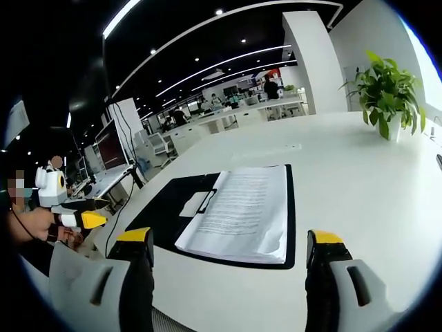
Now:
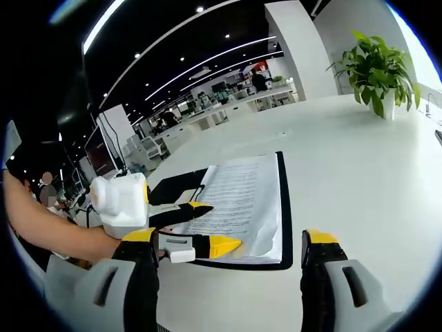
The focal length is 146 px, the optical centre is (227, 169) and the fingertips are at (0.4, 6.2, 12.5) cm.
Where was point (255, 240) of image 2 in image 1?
[263, 239]
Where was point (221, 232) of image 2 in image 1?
[232, 233]
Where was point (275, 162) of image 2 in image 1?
[284, 174]
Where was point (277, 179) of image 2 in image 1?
[285, 189]
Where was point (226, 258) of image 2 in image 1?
[235, 255]
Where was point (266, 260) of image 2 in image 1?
[272, 259]
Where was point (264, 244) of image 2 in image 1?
[272, 244]
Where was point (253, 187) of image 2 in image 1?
[263, 195]
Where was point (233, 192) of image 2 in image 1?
[245, 198]
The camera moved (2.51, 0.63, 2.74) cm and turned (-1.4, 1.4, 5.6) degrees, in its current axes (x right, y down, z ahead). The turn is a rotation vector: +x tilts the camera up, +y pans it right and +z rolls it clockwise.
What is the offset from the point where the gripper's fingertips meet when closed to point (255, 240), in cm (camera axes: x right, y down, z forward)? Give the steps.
Match in image 1: (263, 239)
Lens distortion: too large to triangulate
Depth by eye ≈ 18.0 cm
Right of the camera ≈ 3.9 cm
Down from the camera ≈ 9.7 cm
Offset = (right, down, depth) - fingertips = (3.9, 9.7, 18.0) - (0.4, 6.2, 12.5) = (3.5, 3.5, 5.5) cm
Between the fingers? no
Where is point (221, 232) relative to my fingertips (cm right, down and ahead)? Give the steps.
Match in image 1: (232, 233)
Lens distortion: too large to triangulate
Depth by eye ≈ 22.7 cm
Right of the camera ≈ -0.9 cm
Down from the camera ≈ 10.4 cm
Offset = (right, down, depth) - fingertips = (-0.9, 10.4, 22.7) - (0.4, 6.2, 12.5) = (-1.3, 4.2, 10.2) cm
Between the fingers? no
